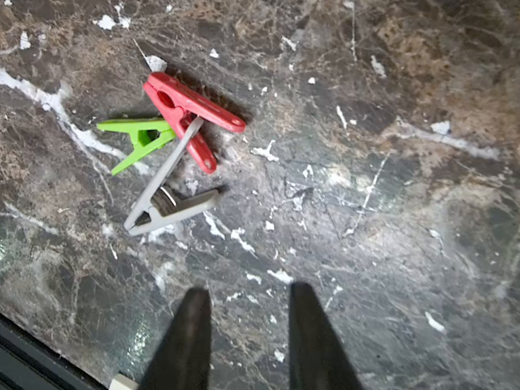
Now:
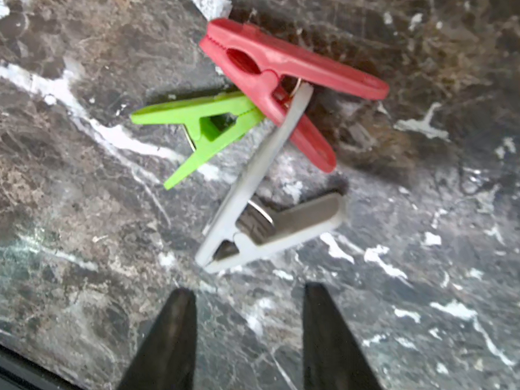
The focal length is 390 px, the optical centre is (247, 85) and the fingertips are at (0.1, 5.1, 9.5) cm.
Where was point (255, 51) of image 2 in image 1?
[173, 94]
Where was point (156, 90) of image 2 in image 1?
[116, 110]
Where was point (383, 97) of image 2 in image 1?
[245, 132]
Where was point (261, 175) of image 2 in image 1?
[168, 172]
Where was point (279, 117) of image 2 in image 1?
[182, 136]
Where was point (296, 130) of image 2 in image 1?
[193, 145]
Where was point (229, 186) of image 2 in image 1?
[151, 178]
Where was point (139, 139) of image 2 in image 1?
[100, 141]
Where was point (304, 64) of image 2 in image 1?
[201, 106]
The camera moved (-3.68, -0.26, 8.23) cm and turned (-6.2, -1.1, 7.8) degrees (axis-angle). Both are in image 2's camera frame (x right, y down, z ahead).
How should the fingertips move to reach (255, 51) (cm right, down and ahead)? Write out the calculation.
Same point in image 1: (173, 94)
Lens distortion: small
Without the rotation = (173, 94) rotated by (6.2, 1.1, -7.8) degrees = (180, 61)
Shift in x = 180 - 255 = -75 px
Pixels from centre = 180 - 247 = -67 px
Depth = (focal length · move right - pixels from centre · move ahead) / shift = (390 · (-3.68) - (-67) · 8.23) / (-75) = (-1435.2 - (-551.41)) / (-75) = -883.79 / (-75) = 11.8 cm
Right of the camera = (x - centre x) · depth / focal length = (255 - 247) · 11.8 / 390 = 0.2 cm
Down from the camera = (y - centre y) · depth / focal length = (51 - 85) · 11.8 / 390 = -1.0 cm
Offset = (right, down, depth) - fingertips = (0.2, -1.0, 11.8) - (0.1, 5.1, 9.5) = (0.1, -6.1, 2.3) cm
Between the fingers? no
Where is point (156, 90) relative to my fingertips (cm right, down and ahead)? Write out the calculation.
Same point in image 1: (116, 110)
Lens distortion: small
Without the rotation = (116, 110) rotated by (6.2, 1.1, -7.8) degrees = (126, 85)
Shift in x = 126 - 156 = -30 px
Pixels from centre = 126 - 247 = -121 px
Depth = (focal length · move right - pixels from centre · move ahead) / shift = (390 · (-3.68) - (-121) · 8.23) / (-30) = (-1435.2 - (-995.83)) / (-30) = -439.37 / (-30) = 14.6 cm
Right of the camera = (x - centre x) · depth / focal length = (156 - 247) · 14.6 / 390 = -3.4 cm
Down from the camera = (y - centre y) · depth / focal length = (90 - 85) · 14.6 / 390 = 0.2 cm
Offset = (right, down, depth) - fingertips = (-3.4, 0.2, 14.6) - (0.1, 5.1, 9.5) = (-3.5, -4.9, 5.1) cm
Between the fingers? no
